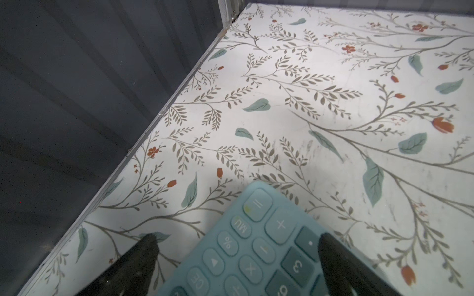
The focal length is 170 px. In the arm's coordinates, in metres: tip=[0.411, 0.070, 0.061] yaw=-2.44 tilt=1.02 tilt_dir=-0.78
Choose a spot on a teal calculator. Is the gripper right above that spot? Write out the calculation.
Teal calculator: pixel (259, 212)
Spot straight below the gripper: (242, 244)
Error right in the image: about 0.013 m
Error up in the image: about 0.020 m
Image right, in the arm's axes = (cos(yaw), sin(yaw)) = (cos(-2.44), sin(-2.44)) = (-0.764, -0.645)
Image up, in the arm's axes = (-sin(yaw), cos(yaw)) = (0.645, -0.764)
Move = error right * image right + error up * image up = 0.013 * (-0.764, -0.645) + 0.020 * (0.645, -0.764) = (0.003, -0.024) m
Goal = tip + move = (0.411, 0.070) + (0.003, -0.024) = (0.414, 0.046) m
Length of the move = sqrt(0.003^2 + (-0.024)^2) = 0.024 m
Lined up (within 0.02 m)? 0.024 >= 0.02, so no
